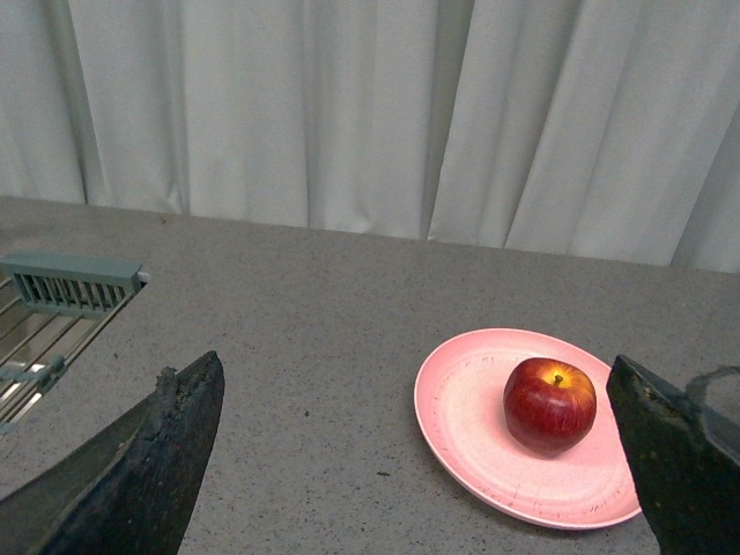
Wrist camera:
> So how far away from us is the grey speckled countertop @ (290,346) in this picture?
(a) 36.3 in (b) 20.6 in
(b) 20.6 in
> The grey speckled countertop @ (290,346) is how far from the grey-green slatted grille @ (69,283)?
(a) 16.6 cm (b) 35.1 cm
(b) 35.1 cm
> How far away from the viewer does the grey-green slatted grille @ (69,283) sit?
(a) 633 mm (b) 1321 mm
(a) 633 mm
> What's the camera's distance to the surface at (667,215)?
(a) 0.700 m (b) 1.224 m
(a) 0.700 m
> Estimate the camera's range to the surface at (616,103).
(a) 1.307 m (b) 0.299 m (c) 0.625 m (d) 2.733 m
(c) 0.625 m
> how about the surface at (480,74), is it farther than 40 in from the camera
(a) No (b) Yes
(a) No
